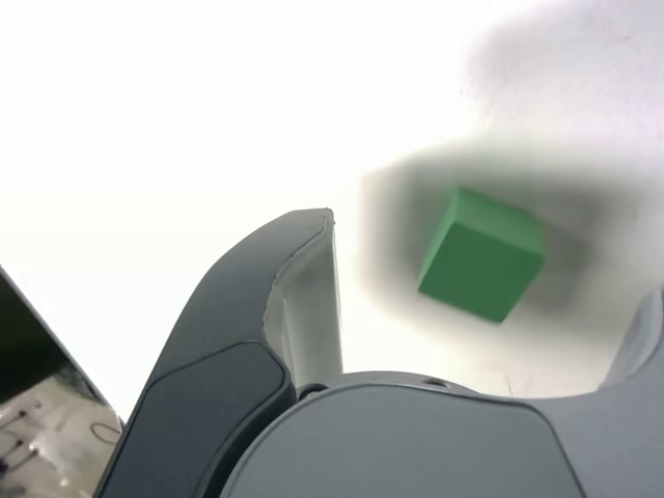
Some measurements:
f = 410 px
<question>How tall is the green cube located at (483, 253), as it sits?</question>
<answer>4.0 cm.</answer>
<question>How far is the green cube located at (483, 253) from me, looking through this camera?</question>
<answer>16.5 cm.</answer>
